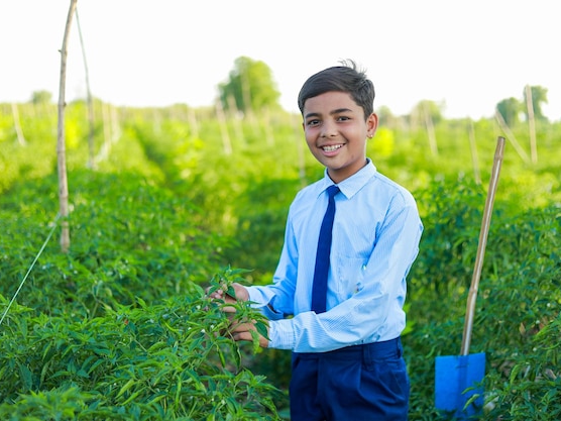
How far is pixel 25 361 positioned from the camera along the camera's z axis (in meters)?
2.01

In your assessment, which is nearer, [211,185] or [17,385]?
[17,385]

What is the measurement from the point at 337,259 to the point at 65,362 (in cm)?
96

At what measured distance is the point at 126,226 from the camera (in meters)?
4.19

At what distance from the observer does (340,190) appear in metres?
2.19

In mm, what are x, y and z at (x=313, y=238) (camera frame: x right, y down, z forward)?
(119, 102, 2218)

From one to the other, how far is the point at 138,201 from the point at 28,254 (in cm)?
201

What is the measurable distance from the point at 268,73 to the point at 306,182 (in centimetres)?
5247

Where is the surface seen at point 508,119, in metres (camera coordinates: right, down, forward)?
(8.66, -3.46, 23.30)

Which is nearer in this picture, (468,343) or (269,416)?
(269,416)

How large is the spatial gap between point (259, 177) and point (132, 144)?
8.11 metres

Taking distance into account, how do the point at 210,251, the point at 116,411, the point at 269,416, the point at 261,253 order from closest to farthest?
the point at 116,411 < the point at 269,416 < the point at 210,251 < the point at 261,253

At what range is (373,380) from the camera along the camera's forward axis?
2072mm

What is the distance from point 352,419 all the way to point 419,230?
68 centimetres

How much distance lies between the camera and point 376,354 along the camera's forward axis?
2.08 m

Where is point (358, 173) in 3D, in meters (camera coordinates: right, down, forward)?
(0.28, -0.13, 2.18)

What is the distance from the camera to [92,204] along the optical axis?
450 cm

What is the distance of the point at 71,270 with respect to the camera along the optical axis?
3.20 m

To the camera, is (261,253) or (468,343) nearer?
(468,343)

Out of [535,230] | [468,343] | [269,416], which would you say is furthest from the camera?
[535,230]

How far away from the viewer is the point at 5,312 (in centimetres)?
208

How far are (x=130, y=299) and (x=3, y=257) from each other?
0.69 metres

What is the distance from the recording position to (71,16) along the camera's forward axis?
4.00 meters
